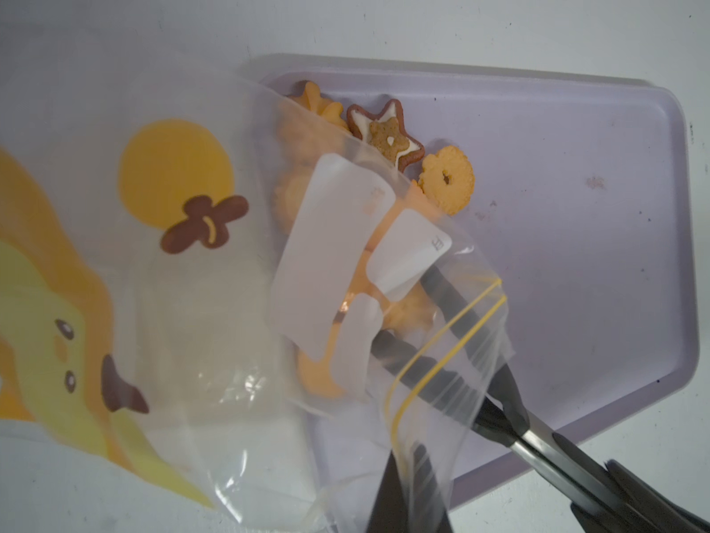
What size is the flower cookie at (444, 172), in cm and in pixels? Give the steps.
True size ≈ 4.1 cm
Opposite edges: (431, 154), (467, 204)
Size in the image = sqrt((467 - 431)^2 + (204 - 154)^2) = 62 px
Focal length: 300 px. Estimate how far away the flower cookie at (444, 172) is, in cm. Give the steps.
Depth = focal length * true size / size in the image = 300 * 4.1 / 62 = 19.8 cm
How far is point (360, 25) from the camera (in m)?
0.189
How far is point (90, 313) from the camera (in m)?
0.138
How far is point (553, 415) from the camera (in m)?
0.255
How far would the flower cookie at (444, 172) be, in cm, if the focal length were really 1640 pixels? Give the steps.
Depth = focal length * true size / size in the image = 1640 * 4.1 / 62 = 108.5 cm
